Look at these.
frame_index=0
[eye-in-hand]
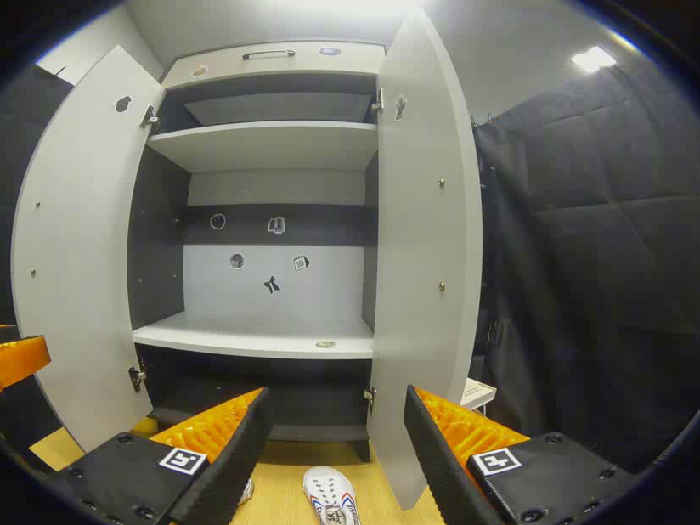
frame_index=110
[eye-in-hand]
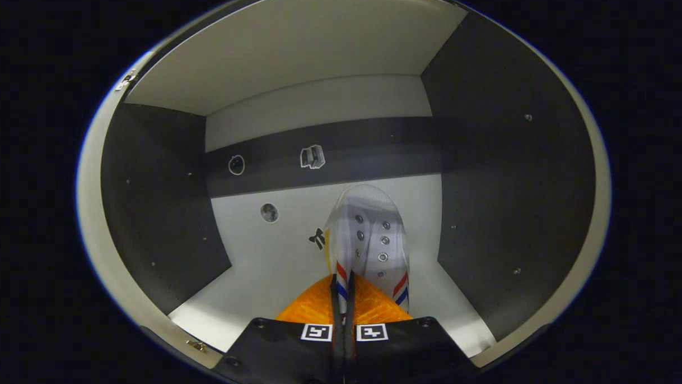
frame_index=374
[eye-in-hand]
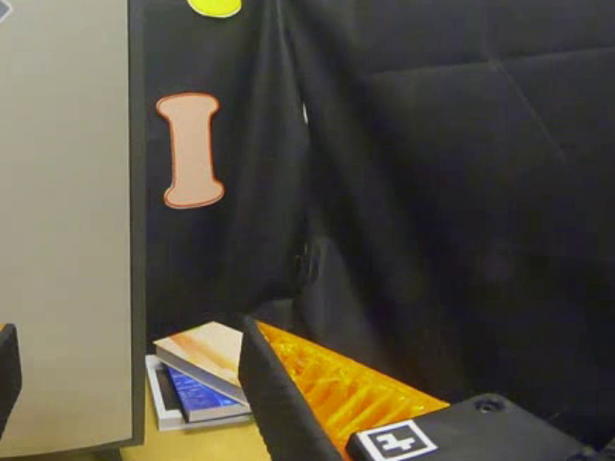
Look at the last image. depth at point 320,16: 105 cm.
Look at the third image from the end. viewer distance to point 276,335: 47 cm.
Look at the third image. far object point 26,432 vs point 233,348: Point 233,348.
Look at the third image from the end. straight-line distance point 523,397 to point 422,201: 103 cm.
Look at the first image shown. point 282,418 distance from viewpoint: 44 cm.
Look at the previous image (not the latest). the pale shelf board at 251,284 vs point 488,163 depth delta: 12 cm.
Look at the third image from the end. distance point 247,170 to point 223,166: 7 cm.
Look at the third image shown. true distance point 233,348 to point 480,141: 65 cm.
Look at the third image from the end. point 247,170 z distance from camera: 65 cm.
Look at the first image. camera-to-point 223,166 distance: 61 cm.
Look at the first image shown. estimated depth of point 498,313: 100 cm.
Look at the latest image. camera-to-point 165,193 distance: 101 cm.
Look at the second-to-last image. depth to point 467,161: 20 cm.
